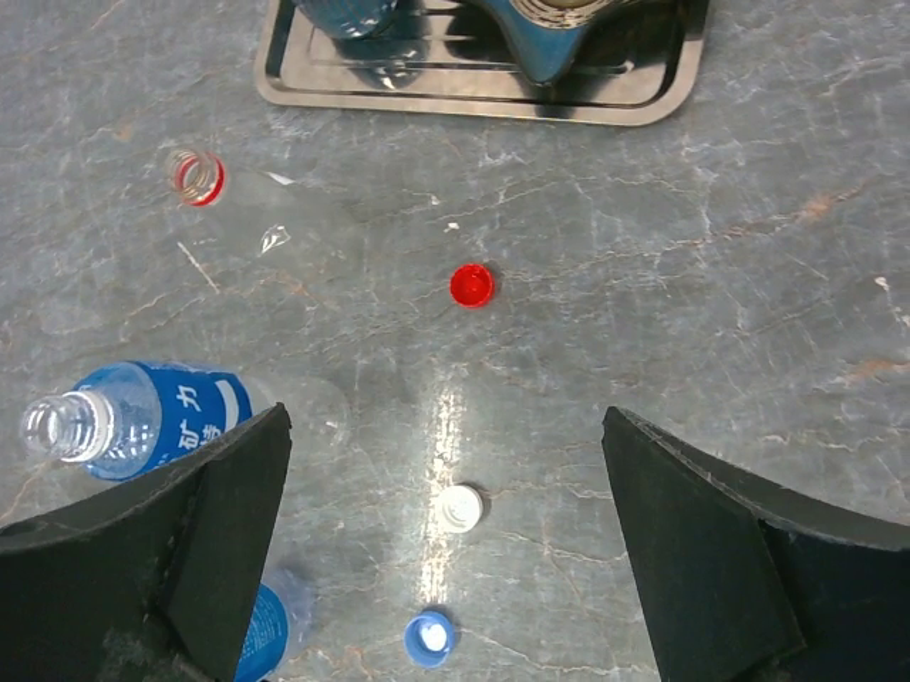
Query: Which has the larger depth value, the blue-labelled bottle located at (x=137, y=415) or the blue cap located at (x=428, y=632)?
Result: the blue cap
